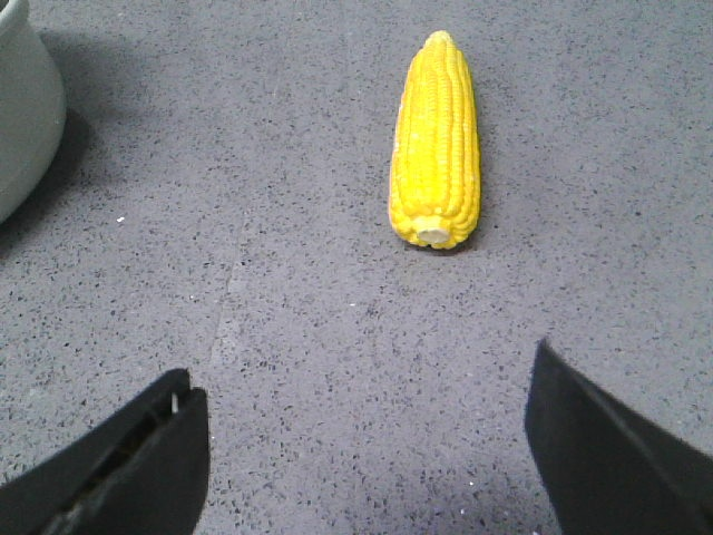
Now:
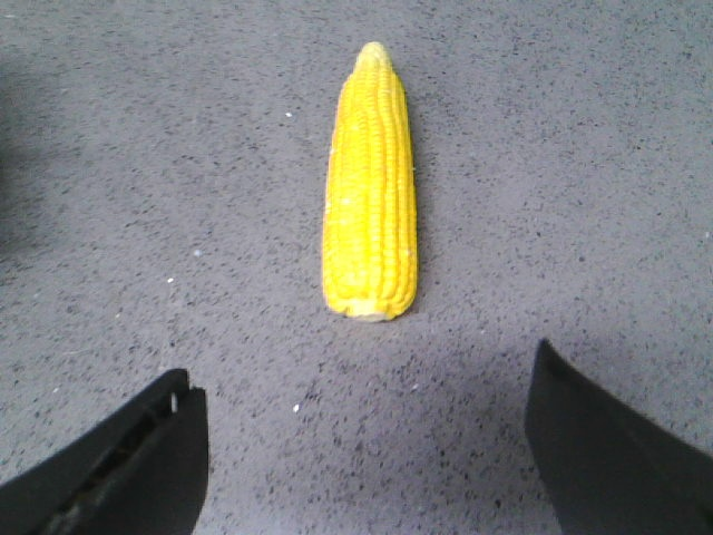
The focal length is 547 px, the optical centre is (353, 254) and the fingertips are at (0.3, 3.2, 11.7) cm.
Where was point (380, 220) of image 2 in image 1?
[447, 149]
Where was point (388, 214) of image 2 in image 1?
[454, 146]
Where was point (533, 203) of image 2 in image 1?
[589, 167]
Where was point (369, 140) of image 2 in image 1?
[437, 90]
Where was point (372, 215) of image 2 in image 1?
[440, 145]
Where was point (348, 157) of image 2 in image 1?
[417, 104]
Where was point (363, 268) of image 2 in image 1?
[430, 185]
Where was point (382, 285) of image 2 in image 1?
[448, 200]
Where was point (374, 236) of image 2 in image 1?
[442, 161]
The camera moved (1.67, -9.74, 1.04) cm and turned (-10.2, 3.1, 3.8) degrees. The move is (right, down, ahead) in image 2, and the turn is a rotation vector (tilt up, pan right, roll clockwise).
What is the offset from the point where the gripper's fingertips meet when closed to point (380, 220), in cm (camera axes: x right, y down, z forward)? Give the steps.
In image 1: (447, 149)
Lens distortion: small
Without the rotation = (447, 149) rotated by (10.2, -3.1, -3.8) degrees = (410, 39)
Parallax in y = 39 - 220 = -181 px
Pixels from centre = 39 - 254 = -215 px
Depth = (focal length × move down - pixels from centre × move ahead) / parallax = (547 × (-9.74) - (-215) × 1.04) / (-181) = (-5327.78 - (-223.6)) / (-181) = -5104.18 / (-181) = 28.2 cm
Right of the camera = (x - centre x) × depth / focal length = (380 - 353) × 28.2 / 547 = 1.4 cm
Down from the camera = (y - centre y) × depth / focal length = (220 - 254) × 28.2 / 547 = -1.8 cm
Offset = (right, down, depth) - fingertips = (1.4, -1.8, 28.2) - (0.3, 3.2, 11.7) = (1.1, -5.0, 16.5) cm
Between the fingers? no
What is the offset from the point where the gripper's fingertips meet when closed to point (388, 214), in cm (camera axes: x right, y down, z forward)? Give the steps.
In image 1: (454, 146)
Lens distortion: small
Without the rotation = (454, 146) rotated by (10.2, -3.1, -3.8) degrees = (417, 35)
Parallax in y = 35 - 214 = -179 px
Pixels from centre = 35 - 254 = -219 px
Depth = (focal length × move down - pixels from centre × move ahead) / parallax = (547 × (-9.74) - (-219) × 1.04) / (-179) = (-5327.78 - (-227.76)) / (-179) = -5100.02 / (-179) = 28.5 cm
Right of the camera = (x - centre x) × depth / focal length = (388 - 353) × 28.5 / 547 = 1.8 cm
Down from the camera = (y - centre y) × depth / focal length = (214 - 254) × 28.5 / 547 = -2.1 cm
Offset = (right, down, depth) - fingertips = (1.8, -2.1, 28.5) - (0.3, 3.2, 11.7) = (1.5, -5.3, 16.8) cm
Between the fingers? no
